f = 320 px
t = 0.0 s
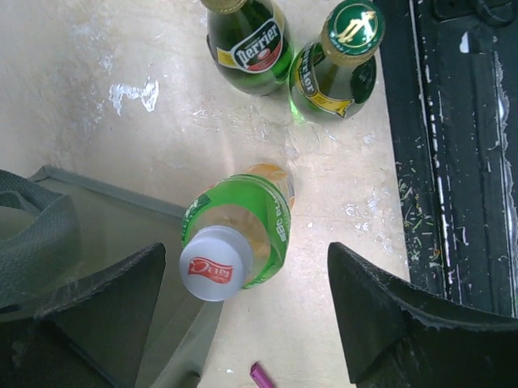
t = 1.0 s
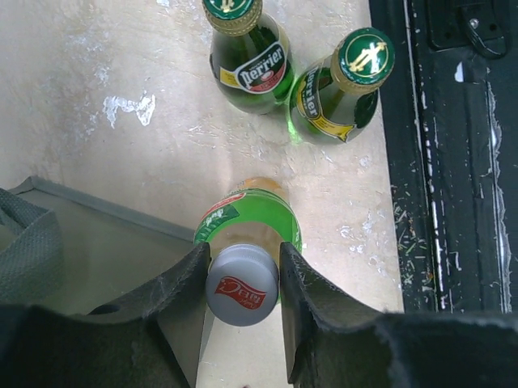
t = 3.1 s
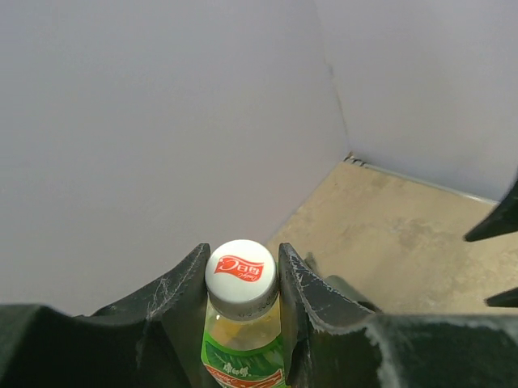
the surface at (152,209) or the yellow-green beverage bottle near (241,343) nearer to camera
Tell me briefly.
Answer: That's the yellow-green beverage bottle near (241,343).
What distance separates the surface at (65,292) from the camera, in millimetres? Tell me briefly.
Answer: Depth: 547 millimeters.
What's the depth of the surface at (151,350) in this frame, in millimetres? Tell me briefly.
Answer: About 61 millimeters from the camera.
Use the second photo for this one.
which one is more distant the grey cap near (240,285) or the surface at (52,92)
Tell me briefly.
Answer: I'd go with the surface at (52,92).
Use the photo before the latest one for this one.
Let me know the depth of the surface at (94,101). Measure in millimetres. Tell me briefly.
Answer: Depth: 343 millimeters.
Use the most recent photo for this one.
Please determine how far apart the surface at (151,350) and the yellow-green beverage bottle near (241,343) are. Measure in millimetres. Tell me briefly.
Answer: Roughly 69 millimeters in a straight line.
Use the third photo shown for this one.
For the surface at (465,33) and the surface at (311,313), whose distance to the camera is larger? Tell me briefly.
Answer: The surface at (465,33) is farther.
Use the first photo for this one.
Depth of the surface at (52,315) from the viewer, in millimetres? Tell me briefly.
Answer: Somewhere near 68 millimeters.
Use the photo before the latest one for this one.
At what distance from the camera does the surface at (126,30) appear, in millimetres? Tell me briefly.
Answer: 331 millimeters.
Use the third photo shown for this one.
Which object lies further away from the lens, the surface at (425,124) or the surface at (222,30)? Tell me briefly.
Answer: I think the surface at (425,124).
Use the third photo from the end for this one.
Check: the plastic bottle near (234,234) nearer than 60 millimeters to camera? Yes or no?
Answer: no
